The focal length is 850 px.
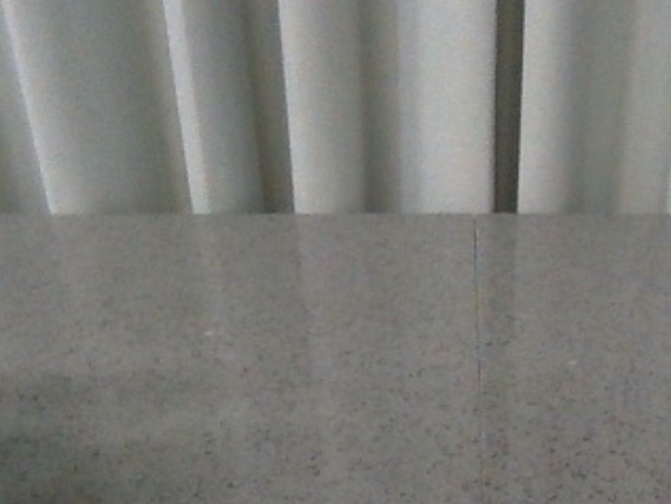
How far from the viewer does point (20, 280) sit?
586 mm

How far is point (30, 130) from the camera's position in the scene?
0.71 metres

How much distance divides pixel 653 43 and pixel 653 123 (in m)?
0.06

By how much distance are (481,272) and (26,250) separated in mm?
324

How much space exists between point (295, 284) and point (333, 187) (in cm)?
15.4

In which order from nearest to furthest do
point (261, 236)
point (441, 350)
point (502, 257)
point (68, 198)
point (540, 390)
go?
point (540, 390) → point (441, 350) → point (502, 257) → point (261, 236) → point (68, 198)

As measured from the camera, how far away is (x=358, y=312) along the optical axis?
51.8 centimetres

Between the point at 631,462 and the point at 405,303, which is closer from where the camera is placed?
the point at 631,462

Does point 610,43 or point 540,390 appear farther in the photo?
point 610,43

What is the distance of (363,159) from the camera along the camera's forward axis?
693 millimetres

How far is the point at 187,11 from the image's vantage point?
25.22 inches

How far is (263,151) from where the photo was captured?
0.71 m

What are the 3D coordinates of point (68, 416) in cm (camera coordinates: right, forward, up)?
(-13.2, 42.7, -8.2)

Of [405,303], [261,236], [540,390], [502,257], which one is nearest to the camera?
[540,390]

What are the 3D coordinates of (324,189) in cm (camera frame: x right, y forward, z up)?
(-0.7, 69.1, 4.8)

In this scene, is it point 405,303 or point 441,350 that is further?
point 405,303

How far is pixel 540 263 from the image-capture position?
1.868ft

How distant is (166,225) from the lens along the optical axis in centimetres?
66.0

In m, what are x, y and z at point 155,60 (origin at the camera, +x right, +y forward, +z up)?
(-0.139, 0.706, 0.149)

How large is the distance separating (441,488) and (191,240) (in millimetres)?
333

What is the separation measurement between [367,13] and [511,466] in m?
0.40

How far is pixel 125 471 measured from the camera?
382 mm

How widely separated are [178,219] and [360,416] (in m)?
0.31
